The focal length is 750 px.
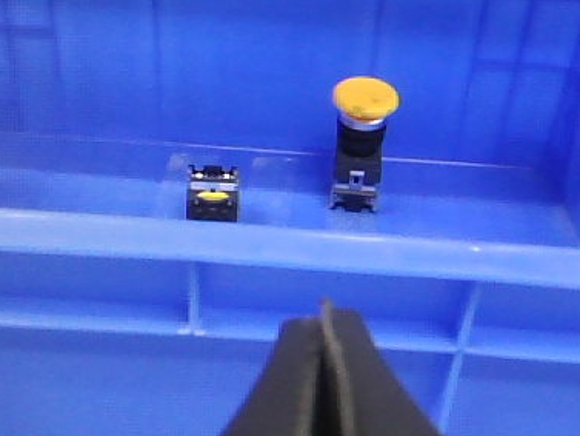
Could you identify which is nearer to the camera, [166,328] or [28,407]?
[166,328]

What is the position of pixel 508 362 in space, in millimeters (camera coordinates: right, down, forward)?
(57, 38, 199)

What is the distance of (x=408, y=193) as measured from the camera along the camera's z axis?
1.547ft

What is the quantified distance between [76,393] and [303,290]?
75 mm

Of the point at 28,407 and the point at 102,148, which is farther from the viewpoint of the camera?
the point at 102,148

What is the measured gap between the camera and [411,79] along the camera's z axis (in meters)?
0.47

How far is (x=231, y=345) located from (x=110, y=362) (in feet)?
0.11

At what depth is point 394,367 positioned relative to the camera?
200 mm

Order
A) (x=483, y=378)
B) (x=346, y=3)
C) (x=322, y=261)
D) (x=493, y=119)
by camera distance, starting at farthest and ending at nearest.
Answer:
1. (x=493, y=119)
2. (x=346, y=3)
3. (x=483, y=378)
4. (x=322, y=261)

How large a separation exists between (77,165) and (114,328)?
0.31 metres

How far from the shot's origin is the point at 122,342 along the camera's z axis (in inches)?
7.99

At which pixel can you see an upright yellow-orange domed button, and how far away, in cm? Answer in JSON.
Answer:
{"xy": [365, 99], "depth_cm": 41.5}

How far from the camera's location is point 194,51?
1.522 feet

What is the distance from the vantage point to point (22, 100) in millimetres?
492

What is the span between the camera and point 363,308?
0.19 meters

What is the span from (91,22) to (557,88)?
0.953 ft

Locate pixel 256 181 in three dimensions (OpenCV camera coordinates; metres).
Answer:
(-0.021, -0.023, 0.476)

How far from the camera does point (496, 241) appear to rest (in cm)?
43.8
